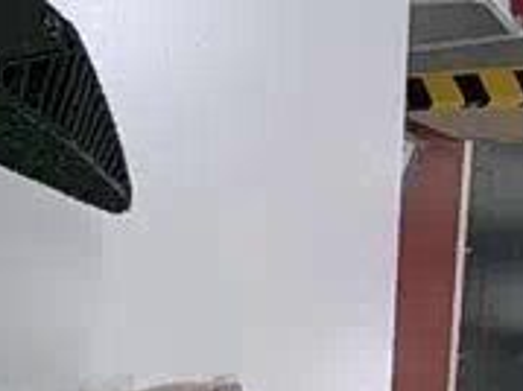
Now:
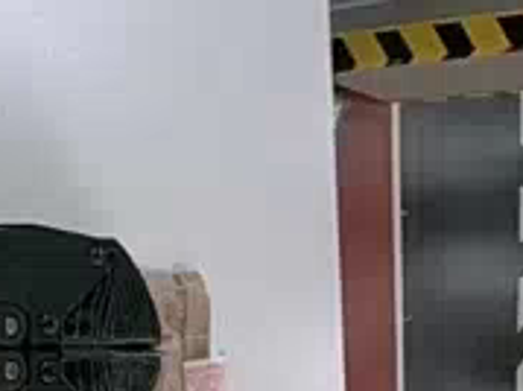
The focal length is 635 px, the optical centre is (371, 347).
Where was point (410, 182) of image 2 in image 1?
[477, 219]
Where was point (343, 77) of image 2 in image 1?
[420, 115]
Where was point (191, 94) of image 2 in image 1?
[251, 207]
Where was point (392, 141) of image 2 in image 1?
[463, 178]
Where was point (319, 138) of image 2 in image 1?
[380, 232]
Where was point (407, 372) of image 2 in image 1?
out of view
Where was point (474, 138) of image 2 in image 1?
out of view
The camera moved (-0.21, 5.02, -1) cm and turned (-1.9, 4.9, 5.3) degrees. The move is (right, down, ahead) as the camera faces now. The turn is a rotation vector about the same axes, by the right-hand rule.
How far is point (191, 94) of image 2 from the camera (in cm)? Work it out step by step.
In image 1: (251, 207)
Lens distortion: small
With the camera's turn undone = (251, 207) rotated by (1.9, -4.9, -5.3) degrees = (179, 196)
Shift in y = 196 − 94 = 102 px
Pixels from centre = 196 − 347 = -151 px
Depth = (focal length × move down − pixels from centre × move ahead) / shift = (635 × 5.02 − (-151) × (-1)) / 102 = (3187.7 − 151) / 102 = 3036.7 / 102 = 29.8 cm
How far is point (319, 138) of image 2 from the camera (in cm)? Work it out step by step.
In image 1: (380, 232)
Lens distortion: small
With the camera's turn undone = (380, 232) rotated by (1.9, -4.9, -5.3) degrees = (314, 212)
Shift in y = 212 − 138 = 74 px
Pixels from centre = 212 − 347 = -135 px
Depth = (focal length × move down − pixels from centre × move ahead) / shift = (635 × 5.02 − (-135) × (-1)) / 74 = (3187.7 − 135) / 74 = 3052.7 / 74 = 41.3 cm
